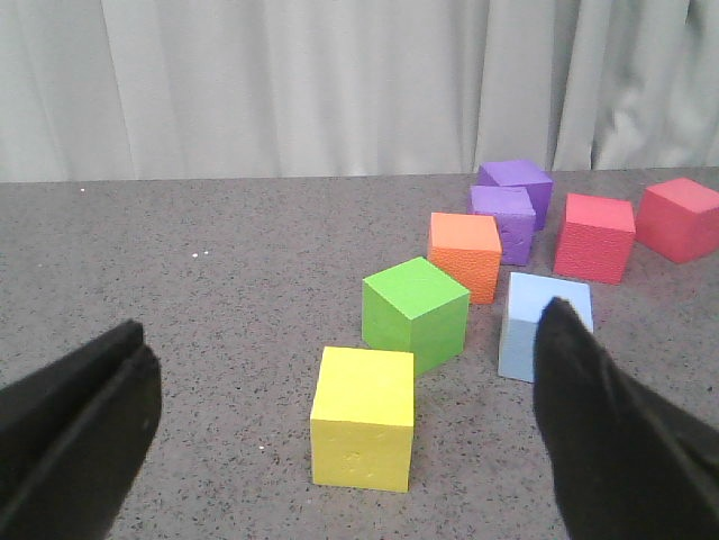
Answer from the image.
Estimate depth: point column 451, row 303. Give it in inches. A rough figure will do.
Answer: ~16 in
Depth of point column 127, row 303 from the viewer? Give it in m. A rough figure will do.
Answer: ~0.50 m
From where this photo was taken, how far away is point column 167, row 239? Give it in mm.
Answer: ~598 mm
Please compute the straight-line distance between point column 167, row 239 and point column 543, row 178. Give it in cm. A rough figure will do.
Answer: ~41 cm
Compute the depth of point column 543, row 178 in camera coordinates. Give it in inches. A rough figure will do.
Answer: ~23 in
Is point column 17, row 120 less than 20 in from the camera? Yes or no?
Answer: No
